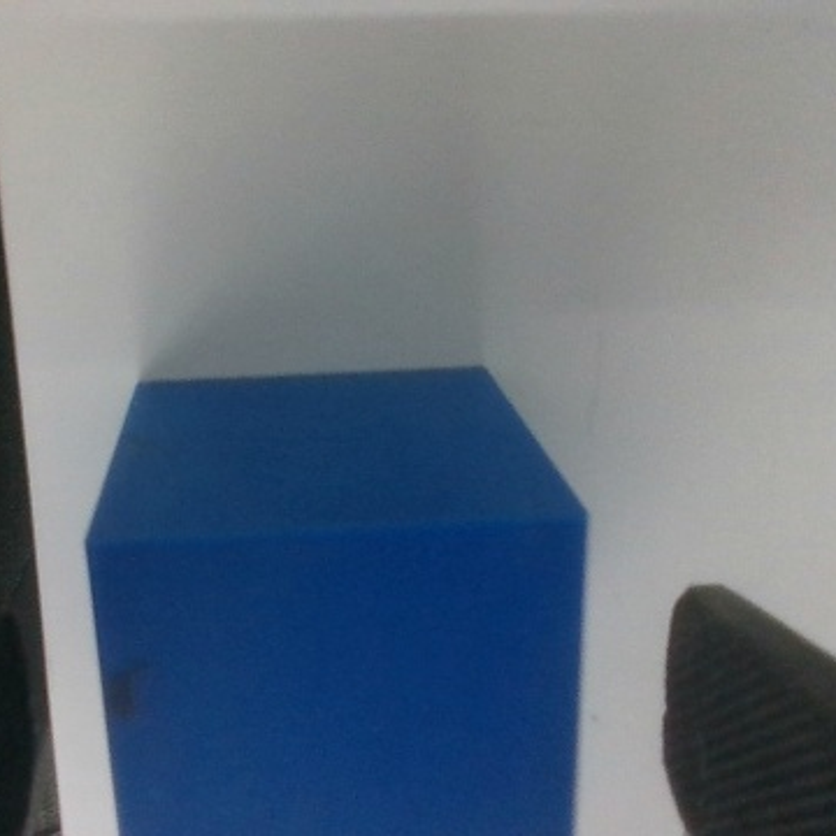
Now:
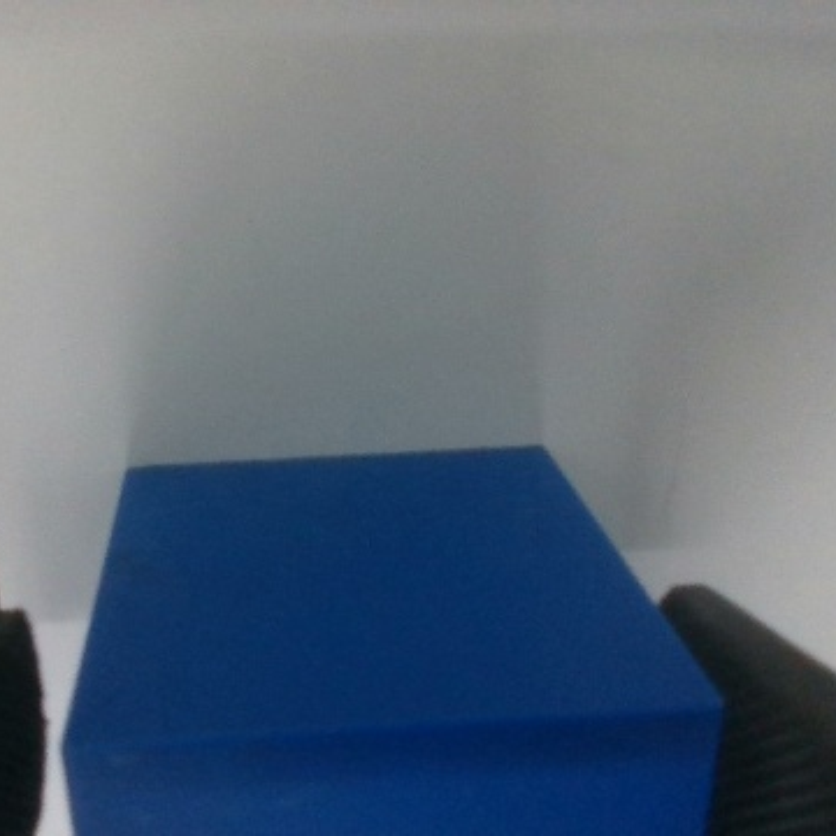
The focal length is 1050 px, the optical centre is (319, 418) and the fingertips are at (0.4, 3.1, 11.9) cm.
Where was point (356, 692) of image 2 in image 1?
[309, 514]
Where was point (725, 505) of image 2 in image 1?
[639, 417]
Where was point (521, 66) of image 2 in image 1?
[457, 41]
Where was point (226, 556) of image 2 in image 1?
[215, 434]
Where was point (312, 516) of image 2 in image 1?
[287, 413]
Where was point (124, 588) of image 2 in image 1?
[133, 454]
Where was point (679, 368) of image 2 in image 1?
[596, 300]
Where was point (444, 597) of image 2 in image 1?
[386, 462]
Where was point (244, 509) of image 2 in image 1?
[233, 408]
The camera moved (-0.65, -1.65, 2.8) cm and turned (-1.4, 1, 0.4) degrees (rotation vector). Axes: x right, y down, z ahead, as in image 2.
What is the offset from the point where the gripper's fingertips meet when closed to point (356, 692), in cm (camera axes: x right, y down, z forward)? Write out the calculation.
Match in image 1: (309, 514)
Lens distortion: small
With the camera's turn undone = (309, 514) rotated by (1.4, -1, -0.4) degrees = (291, 488)
Disparity in y = 488 - 692 = -204 px
Pixels from centre = 488 - 418 = 70 px
Depth = (focal length * move down - pixels from centre * move ahead) / disparity = (1050 * (-1.65) - 70 * 2.8) / (-204) = (-1732.5 - 196) / (-204) = -1928.5 / (-204) = 9.5 cm
Right of the camera = (x - centre x) * depth / focal length = (356 - 319) * 9.5 / 1050 = 0.3 cm
Down from the camera = (y - centre y) * depth / focal length = (692 - 418) * 9.5 / 1050 = 2.5 cm
Offset = (right, down, depth) - fingertips = (0.3, 2.5, 9.5) - (0.4, 3.1, 11.9) = (-0.1, -0.6, -2.4) cm
Is that point where the fingertips would close? maybe
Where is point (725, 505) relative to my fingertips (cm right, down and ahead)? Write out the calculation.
Match in image 1: (639, 417)
Lens distortion: small
With the camera's turn undone = (639, 417) rotated by (1.4, -1, -0.4) degrees = (619, 389)
Disparity in y = 389 - 505 = -116 px
Pixels from centre = 389 - 418 = -29 px
Depth = (focal length * move down - pixels from centre * move ahead) / disparity = (1050 * (-1.65) - (-29) * 2.8) / (-116) = (-1732.5 - (-81.2)) / (-116) = -1651.3 / (-116) = 14.2 cm
Right of the camera = (x - centre x) * depth / focal length = (725 - 319) * 14.2 / 1050 = 5.5 cm
Down from the camera = (y - centre y) * depth / focal length = (505 - 418) * 14.2 / 1050 = 1.2 cm
Offset = (right, down, depth) - fingertips = (5.5, 1.2, 14.2) - (0.4, 3.1, 11.9) = (5.1, -1.9, 2.3) cm
Is that point where the fingertips would close? no
